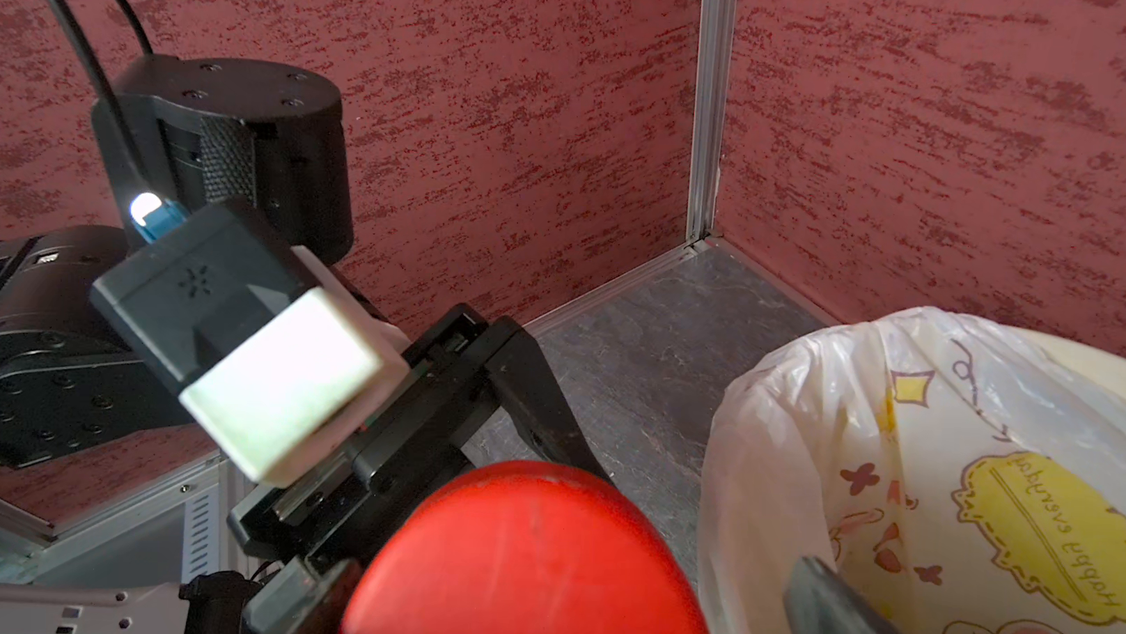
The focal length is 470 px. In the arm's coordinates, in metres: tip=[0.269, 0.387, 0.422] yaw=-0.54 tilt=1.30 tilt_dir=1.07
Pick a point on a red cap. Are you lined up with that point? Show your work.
Red cap: pixel (522, 632)
Where the gripper would land if lowered straight down: (575, 593)
Error right in the image ~ -0.008 m
Error up in the image ~ -0.010 m
Image right, in the arm's axes = (cos(yaw), sin(yaw)) = (cos(-0.54), sin(-0.54)) = (0.858, -0.514)
Image up, in the arm's axes = (-sin(yaw), cos(yaw)) = (0.514, 0.858)
Move = error right * image right + error up * image up = -0.008 * (0.858, -0.514) + (-0.010) * (0.514, 0.858) = (-0.012, -0.004) m
New position = tip + move = (0.269, 0.387) + (-0.012, -0.004) = (0.257, 0.383) m
Length of the move = sqrt((-0.012)**2 + (-0.004)**2) = 0.013 m
Lined up (within 0.02 m)? 0.013 < 0.02, so yes
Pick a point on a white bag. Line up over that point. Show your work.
White bag: pixel (912, 451)
Where the gripper would land if lowered straight down: (575, 593)
Error right in the image ~ 0.174 m
Error up in the image ~ 0.120 m
Image right, in the arm's axes = (cos(yaw), sin(yaw)) = (cos(-0.54), sin(-0.54)) = (0.858, -0.514)
Image up, in the arm's axes = (-sin(yaw), cos(yaw)) = (0.514, 0.858)
Move = error right * image right + error up * image up = 0.174 * (0.858, -0.514) + 0.120 * (0.514, 0.858) = (0.211, 0.014) m
New position = tip + move = (0.269, 0.387) + (0.211, 0.014) = (0.480, 0.401) m
Length of the move = sqrt(0.211**2 + 0.014**2) = 0.211 m
Lined up before the move (within 0.02 m)? 0.211 >= 0.02, so no
